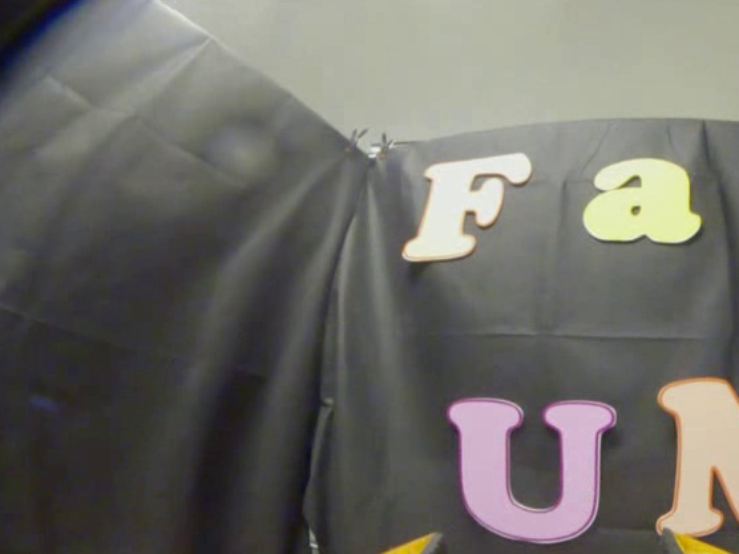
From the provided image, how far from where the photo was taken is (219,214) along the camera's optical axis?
993 mm

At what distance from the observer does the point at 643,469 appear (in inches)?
21.99

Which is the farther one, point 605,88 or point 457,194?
point 605,88

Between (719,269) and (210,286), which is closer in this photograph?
(719,269)

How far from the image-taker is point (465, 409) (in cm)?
82.3

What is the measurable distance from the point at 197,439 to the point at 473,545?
0.608 meters

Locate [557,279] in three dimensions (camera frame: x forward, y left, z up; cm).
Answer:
(83.7, -38.2, 0.0)

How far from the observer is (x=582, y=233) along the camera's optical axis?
33.75 inches

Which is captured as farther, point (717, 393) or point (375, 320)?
point (375, 320)

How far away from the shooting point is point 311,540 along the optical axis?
0.858m

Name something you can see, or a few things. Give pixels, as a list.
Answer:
- pale ceiling (557, 20)

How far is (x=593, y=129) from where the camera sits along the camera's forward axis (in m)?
1.002

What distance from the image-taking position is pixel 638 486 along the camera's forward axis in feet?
1.803

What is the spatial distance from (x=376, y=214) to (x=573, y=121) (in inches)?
24.18

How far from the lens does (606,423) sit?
2.090ft

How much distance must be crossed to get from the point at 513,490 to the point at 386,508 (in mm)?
311

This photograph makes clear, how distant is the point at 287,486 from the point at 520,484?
20.70 inches

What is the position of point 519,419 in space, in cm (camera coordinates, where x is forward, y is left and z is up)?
(74.5, -27.4, -30.8)
